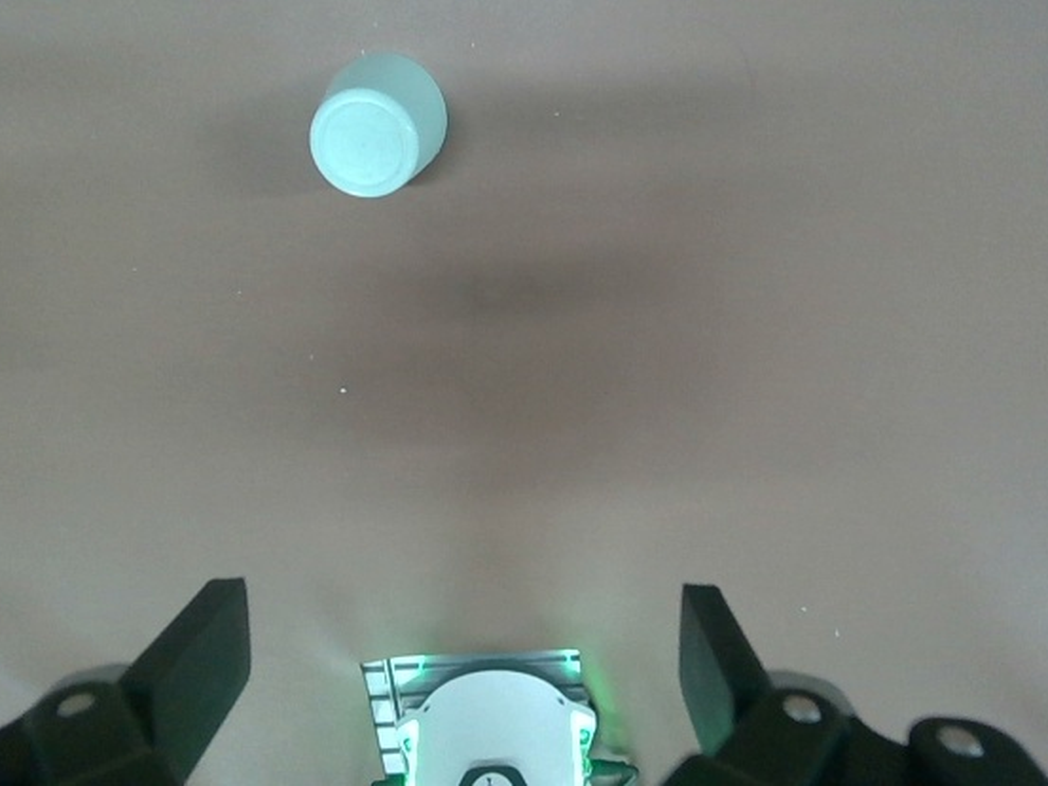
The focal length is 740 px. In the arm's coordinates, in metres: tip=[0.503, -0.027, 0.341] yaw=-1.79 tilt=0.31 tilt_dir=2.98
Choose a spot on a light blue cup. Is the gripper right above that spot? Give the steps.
Light blue cup: at (378, 127)
Where the gripper would land: (487, 206)
Offset right in the image ≈ -0.053 m
Offset up in the image ≈ 0.064 m
Image right, in the arm's axes = (cos(yaw), sin(yaw)) = (cos(-1.79), sin(-1.79)) = (-0.217, -0.976)
Image up, in the arm's axes = (-sin(yaw), cos(yaw)) = (0.976, -0.217)
Move = offset right · image right + offset up · image up = -0.053 · (-0.217, -0.976) + 0.064 · (0.976, -0.217) = (0.074, 0.038) m
New position = tip + move = (0.503, -0.027) + (0.074, 0.038) = (0.577, 0.011) m
Length of the move = √(0.074² + 0.038²) = 0.083 m
Lined up (within 0.02 m)? 0.083 ≥ 0.02, so no
